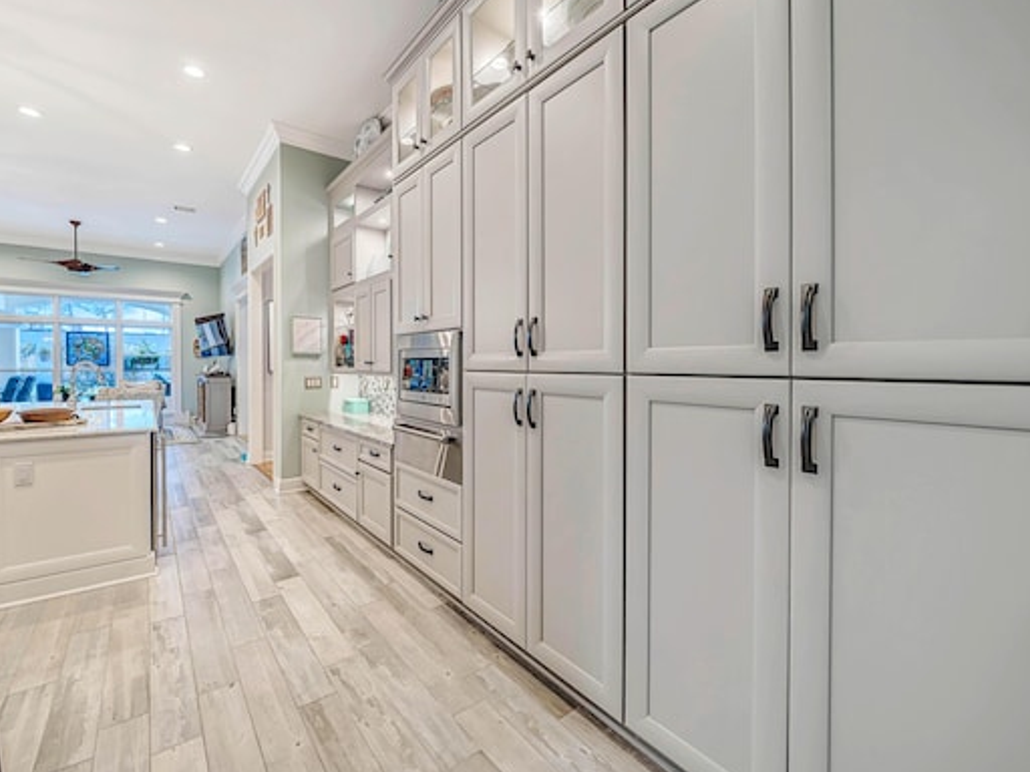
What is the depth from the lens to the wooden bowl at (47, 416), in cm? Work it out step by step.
Opposite edges: (19, 414), (76, 414)
Actual span parallel to the image plane ≈ 33.2 cm
Span in pixels = 76 − 19 = 57 px
Focal length ≈ 480 px
Depth = focal length × actual span / span in pixels = 480 × 33.2 / 57 = 279.6 cm
